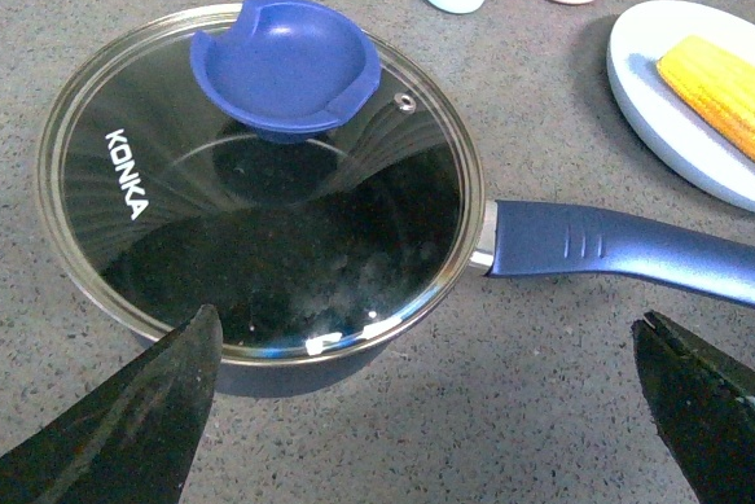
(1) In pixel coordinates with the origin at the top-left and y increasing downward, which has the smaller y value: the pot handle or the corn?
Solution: the corn
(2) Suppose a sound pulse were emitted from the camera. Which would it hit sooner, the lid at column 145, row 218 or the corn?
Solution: the lid
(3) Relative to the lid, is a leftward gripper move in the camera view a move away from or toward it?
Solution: toward
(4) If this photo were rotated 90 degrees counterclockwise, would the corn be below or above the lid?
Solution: above
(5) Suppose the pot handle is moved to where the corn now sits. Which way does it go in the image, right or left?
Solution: right
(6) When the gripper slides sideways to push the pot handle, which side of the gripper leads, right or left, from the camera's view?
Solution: right
